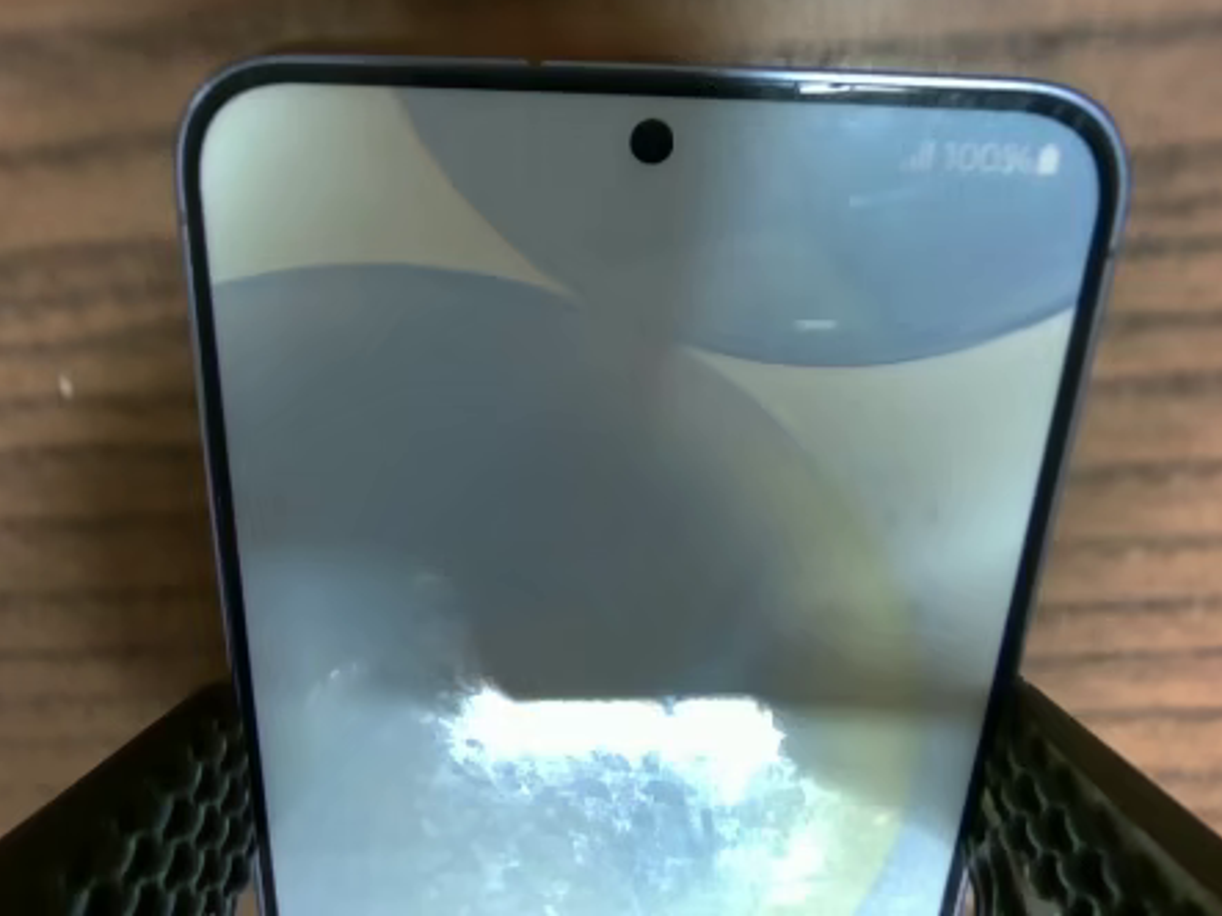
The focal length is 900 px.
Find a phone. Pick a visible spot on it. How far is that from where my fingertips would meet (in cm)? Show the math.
Where the fingertips would meet: pixel (578, 738), depth: about 9.5 cm
Phone: pixel (644, 321), depth: about 7.3 cm
Ahead = object depth - fingertip depth = 7.3 - 9.5 = -2.2 cm
Right of the fingertips: about 0.6 cm
Down from the fingertips: about -4.2 cm
Total distance = sqrt(ahead^2 + right^2 + down^2) = sqrt((-2.2)^2 + 0.6^2 + (-4.2)^2) = 4.8 cm
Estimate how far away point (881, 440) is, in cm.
7.6
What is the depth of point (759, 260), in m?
0.07
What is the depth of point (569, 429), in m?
0.08
